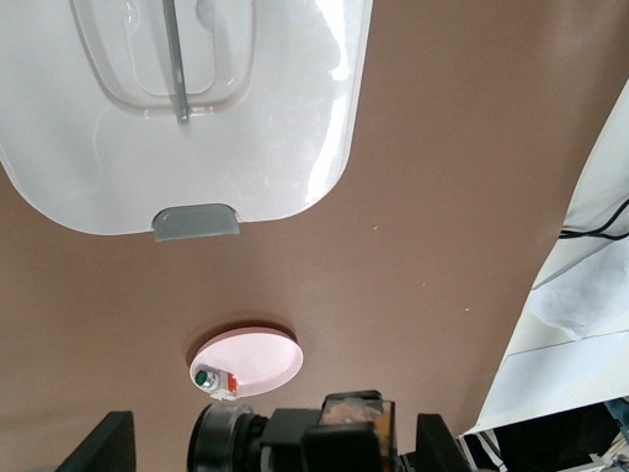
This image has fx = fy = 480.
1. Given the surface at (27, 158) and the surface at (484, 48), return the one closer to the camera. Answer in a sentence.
Between the surface at (484, 48) and the surface at (27, 158), the nearer to the camera turns out to be the surface at (27, 158).
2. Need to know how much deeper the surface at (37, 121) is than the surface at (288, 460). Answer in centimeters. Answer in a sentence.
The surface at (37, 121) is more remote from the camera than the surface at (288, 460) by 8.3 centimetres.
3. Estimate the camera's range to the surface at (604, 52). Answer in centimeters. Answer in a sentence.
From where the picture was taken, the surface at (604, 52) is about 53.0 centimetres away.
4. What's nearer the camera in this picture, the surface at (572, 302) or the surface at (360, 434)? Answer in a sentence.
Between the surface at (572, 302) and the surface at (360, 434), the one more in the foreground is the surface at (360, 434).
